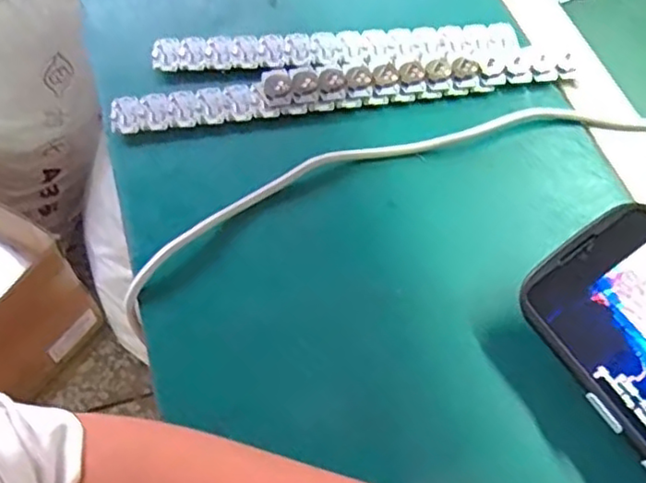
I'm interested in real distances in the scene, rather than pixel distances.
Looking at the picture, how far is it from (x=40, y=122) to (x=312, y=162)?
69.9 centimetres

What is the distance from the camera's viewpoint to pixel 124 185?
0.39 m

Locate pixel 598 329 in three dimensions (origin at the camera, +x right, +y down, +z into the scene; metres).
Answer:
(0.136, 0.044, 0.316)

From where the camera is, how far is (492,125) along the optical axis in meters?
0.42

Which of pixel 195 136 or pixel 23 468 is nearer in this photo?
pixel 23 468

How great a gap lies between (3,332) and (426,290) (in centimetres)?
68.2

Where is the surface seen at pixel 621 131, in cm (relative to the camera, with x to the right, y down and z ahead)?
(19.9, -7.4, 42.6)

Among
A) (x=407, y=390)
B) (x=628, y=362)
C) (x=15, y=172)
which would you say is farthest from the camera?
(x=15, y=172)

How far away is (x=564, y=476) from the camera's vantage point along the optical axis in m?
0.31

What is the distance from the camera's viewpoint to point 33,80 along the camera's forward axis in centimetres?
87.2

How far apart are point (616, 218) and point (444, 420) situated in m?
0.14

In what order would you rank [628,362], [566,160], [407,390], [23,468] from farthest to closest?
[566,160] → [407,390] → [628,362] → [23,468]

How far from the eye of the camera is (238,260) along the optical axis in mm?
376

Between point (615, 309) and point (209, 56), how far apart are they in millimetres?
304

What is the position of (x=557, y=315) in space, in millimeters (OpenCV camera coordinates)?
(120, 38, 325)

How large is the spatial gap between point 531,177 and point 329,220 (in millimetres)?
127

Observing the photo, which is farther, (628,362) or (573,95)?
(573,95)

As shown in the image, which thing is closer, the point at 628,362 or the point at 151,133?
the point at 628,362

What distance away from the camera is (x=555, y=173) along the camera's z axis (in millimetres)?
395

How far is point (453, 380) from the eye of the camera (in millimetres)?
341

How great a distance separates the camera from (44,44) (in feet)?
2.75

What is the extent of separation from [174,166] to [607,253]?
0.26 metres

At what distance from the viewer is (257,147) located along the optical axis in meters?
0.41
